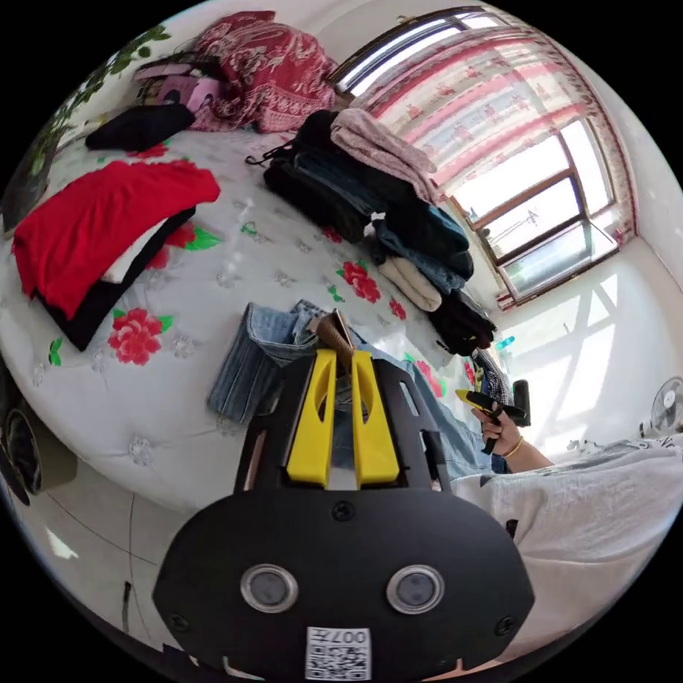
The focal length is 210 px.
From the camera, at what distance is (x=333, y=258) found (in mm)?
520

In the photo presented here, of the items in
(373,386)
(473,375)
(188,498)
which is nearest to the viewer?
(373,386)

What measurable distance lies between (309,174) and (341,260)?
26.9 cm

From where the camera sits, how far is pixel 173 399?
0.188 metres

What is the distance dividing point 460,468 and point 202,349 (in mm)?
711

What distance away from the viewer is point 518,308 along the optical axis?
1.805 meters

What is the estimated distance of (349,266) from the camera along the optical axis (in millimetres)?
552

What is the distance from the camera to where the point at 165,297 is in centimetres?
22.3

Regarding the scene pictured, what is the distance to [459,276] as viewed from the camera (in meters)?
0.620

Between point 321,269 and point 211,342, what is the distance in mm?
307

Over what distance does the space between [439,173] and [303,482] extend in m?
1.906

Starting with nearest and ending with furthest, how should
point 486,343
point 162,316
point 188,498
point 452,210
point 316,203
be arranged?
point 188,498 < point 162,316 < point 316,203 < point 486,343 < point 452,210

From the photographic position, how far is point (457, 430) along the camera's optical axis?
52.8 cm

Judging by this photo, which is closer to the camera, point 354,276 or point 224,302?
point 224,302

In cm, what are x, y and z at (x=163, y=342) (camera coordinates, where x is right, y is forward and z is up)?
(-22.4, 20.4, 0.1)

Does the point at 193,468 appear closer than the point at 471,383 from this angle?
Yes

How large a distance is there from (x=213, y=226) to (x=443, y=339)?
839 millimetres

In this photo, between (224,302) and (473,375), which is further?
(473,375)

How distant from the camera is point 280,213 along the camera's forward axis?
0.456 metres

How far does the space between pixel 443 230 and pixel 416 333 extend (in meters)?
0.331

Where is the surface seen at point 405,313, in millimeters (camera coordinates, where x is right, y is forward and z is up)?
(208, 655, 92)

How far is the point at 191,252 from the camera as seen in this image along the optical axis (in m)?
0.269

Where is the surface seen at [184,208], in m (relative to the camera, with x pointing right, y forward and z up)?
(-0.223, 0.208, 0.191)
